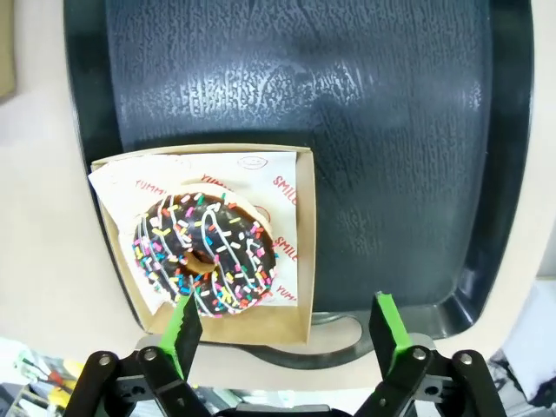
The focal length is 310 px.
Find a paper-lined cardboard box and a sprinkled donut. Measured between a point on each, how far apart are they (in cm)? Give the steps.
Paper-lined cardboard box: pixel (261, 325), depth ≈ 22.3 cm
Sprinkled donut: pixel (203, 243), depth ≈ 17.2 cm
Gap in the image plane ≈ 7.2 cm
Depth gap = 22.3 - 17.2 = 5.1 cm
Total distance = sqrt(gap in the image plane^2 + depth gap^2) = sqrt(7.2^2 + 5.1^2) = 8.8 cm
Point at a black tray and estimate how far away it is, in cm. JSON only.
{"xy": [406, 95], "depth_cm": 17.1}
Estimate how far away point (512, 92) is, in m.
0.150
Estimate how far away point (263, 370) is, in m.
0.298
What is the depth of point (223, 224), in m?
0.169
